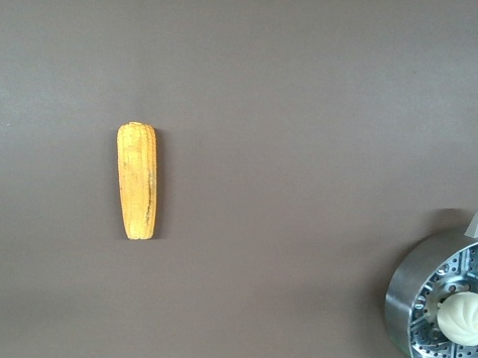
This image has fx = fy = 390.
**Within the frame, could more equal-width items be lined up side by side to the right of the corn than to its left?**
Yes.

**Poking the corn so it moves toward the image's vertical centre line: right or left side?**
Left.

